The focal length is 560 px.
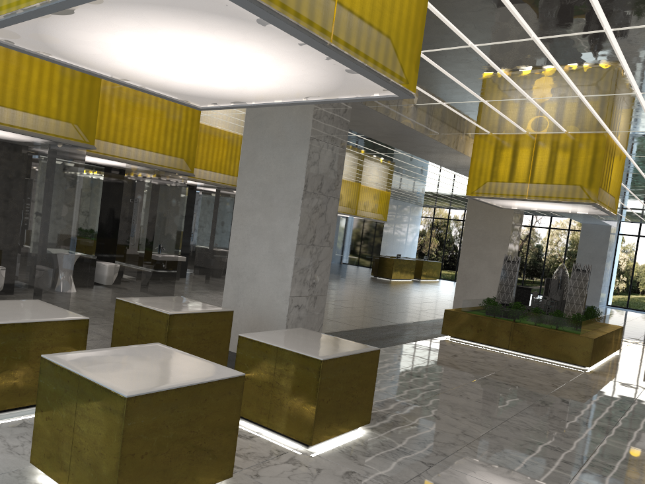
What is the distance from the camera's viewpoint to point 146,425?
4.45 m

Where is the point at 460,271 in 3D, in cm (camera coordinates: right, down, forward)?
(510, 114, 2338)

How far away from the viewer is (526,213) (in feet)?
154

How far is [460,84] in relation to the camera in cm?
1233

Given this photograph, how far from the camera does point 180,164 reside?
1626 centimetres

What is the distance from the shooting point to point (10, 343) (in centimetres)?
593

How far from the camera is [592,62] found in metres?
10.4

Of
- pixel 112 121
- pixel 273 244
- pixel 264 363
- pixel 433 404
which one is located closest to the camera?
pixel 264 363

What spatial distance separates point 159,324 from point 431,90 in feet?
25.9

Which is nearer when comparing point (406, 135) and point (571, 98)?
point (571, 98)

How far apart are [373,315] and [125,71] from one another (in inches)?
614

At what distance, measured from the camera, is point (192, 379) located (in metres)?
4.99

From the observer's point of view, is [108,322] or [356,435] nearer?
[356,435]

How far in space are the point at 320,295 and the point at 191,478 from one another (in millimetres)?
6894

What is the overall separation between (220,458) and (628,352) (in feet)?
62.4

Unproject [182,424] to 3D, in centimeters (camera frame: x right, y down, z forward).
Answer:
(-123, 162, 482)

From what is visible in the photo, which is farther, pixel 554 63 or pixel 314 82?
pixel 554 63

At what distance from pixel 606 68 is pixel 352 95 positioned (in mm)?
6188

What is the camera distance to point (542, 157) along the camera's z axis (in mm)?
16464

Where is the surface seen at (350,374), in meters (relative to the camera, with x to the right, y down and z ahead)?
(0.33, 1.69, 7.46)

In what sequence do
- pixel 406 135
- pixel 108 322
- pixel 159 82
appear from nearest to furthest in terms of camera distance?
pixel 159 82
pixel 108 322
pixel 406 135

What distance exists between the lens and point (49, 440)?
15.5 feet

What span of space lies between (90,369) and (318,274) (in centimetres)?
710
